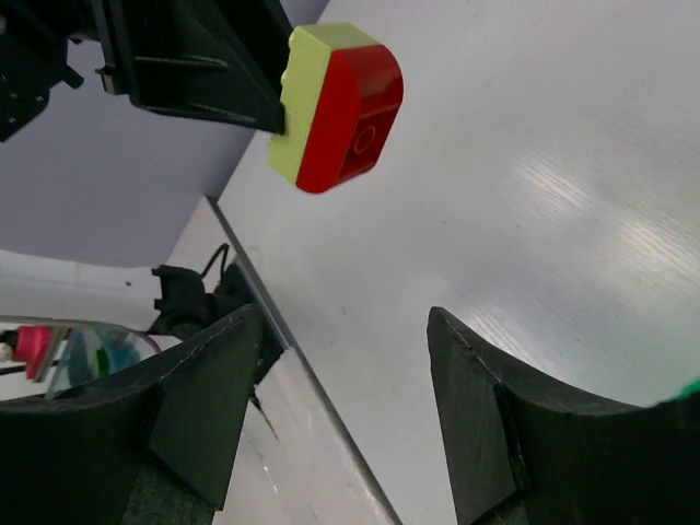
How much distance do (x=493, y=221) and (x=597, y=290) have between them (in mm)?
109

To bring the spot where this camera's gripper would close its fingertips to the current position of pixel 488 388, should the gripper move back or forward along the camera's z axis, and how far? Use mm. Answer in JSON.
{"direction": "back", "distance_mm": 71}

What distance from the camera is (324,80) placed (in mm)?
163

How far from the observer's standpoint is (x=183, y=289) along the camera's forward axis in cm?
53.8

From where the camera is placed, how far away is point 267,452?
54.9 cm

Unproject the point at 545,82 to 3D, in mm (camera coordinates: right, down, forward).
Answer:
(171, -163, 391)

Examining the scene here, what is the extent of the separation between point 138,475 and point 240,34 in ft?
0.593

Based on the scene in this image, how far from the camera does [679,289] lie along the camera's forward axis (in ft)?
0.957

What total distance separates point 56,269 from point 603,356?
1.702ft

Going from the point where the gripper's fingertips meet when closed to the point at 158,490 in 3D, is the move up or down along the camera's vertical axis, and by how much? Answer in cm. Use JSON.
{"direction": "down", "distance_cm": 2.3}

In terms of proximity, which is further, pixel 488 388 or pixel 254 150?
pixel 254 150

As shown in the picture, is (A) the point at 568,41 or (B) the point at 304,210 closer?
(A) the point at 568,41

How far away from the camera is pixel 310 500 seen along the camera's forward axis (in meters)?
0.480

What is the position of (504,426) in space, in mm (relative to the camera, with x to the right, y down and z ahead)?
(23, 27, 69)

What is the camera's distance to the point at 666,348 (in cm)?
29.0

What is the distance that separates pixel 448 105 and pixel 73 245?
2.206 ft

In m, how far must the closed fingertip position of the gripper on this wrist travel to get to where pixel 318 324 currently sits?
0.390

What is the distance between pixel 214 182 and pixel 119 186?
159 mm

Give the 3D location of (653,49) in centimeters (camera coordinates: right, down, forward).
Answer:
(23.2, -16.6, 33.4)

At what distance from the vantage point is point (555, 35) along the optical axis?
39.3 cm

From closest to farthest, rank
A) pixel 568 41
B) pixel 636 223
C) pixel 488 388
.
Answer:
1. pixel 488 388
2. pixel 636 223
3. pixel 568 41

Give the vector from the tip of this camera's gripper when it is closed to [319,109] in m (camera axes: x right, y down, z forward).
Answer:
(-0.010, -0.078, 0.020)

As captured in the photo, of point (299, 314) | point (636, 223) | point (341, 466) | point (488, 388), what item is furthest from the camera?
point (299, 314)

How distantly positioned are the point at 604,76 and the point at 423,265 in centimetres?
22.8

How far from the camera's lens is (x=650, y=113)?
1.072 feet

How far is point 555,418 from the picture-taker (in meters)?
0.052

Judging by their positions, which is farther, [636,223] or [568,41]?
[568,41]
